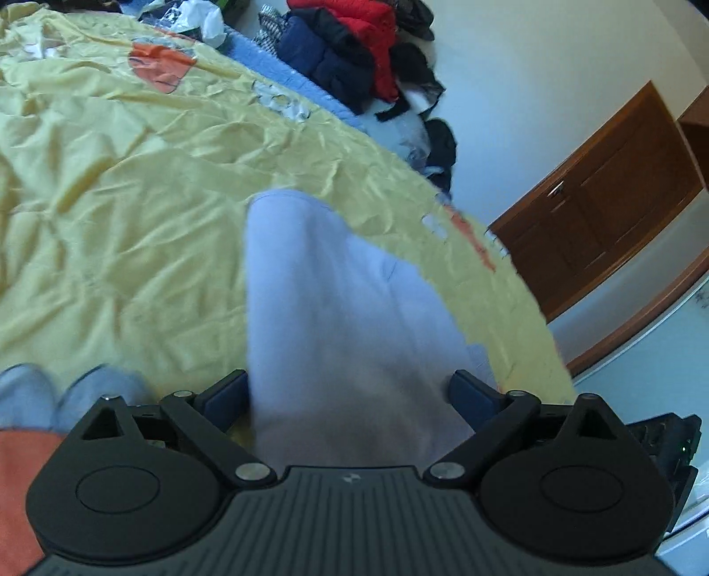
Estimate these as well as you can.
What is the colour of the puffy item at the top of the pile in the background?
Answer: Red
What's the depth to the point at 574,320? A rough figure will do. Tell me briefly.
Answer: 205 cm.
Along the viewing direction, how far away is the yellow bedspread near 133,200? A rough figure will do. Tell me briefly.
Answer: Roughly 15 cm.
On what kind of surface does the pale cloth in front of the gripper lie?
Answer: A patterned fabric sheet
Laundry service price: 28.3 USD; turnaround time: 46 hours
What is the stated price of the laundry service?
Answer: 28.3 USD
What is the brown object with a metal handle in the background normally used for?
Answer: It is normally used to close off or give access to a room.
